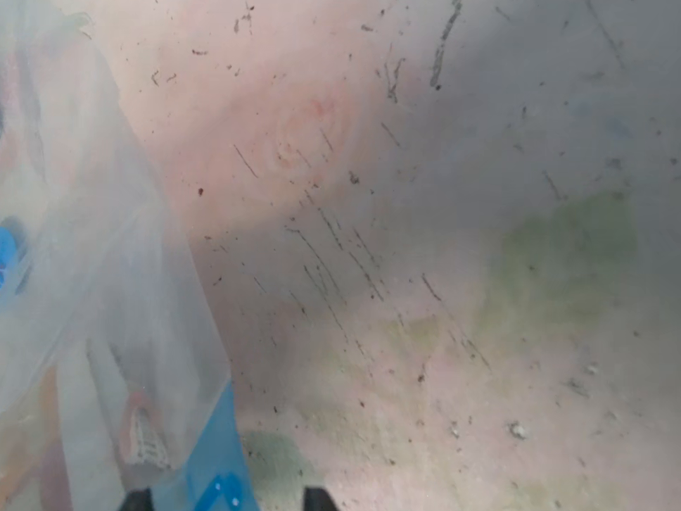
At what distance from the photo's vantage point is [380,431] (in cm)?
17.4

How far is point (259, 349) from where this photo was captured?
0.195 m

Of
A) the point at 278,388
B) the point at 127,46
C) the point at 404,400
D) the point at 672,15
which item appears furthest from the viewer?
the point at 127,46

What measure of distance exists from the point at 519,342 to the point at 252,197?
0.105m

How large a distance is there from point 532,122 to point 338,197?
0.062m

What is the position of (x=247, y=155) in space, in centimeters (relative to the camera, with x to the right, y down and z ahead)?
(-4.0, -3.9, 19.6)

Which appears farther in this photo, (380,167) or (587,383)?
(380,167)

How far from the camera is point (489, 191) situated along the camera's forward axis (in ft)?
0.518

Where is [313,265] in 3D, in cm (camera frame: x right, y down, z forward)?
(-1.2, 0.4, 18.4)

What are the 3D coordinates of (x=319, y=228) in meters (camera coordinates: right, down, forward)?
(-0.010, -0.009, 0.183)

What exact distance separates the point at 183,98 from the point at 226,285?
0.281ft

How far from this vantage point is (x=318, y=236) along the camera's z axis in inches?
7.20

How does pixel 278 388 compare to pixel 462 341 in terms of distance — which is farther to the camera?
pixel 278 388

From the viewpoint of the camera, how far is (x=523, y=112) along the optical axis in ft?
0.505

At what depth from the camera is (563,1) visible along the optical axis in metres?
0.149

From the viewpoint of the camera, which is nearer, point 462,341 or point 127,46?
point 462,341

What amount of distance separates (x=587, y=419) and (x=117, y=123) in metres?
0.227

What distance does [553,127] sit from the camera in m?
0.151

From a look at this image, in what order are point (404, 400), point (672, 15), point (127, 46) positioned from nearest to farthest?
1. point (672, 15)
2. point (404, 400)
3. point (127, 46)

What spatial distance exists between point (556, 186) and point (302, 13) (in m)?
0.105

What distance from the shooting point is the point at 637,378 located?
5.72 inches

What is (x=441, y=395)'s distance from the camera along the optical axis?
16.6 centimetres

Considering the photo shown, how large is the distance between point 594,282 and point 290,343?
9.7 cm
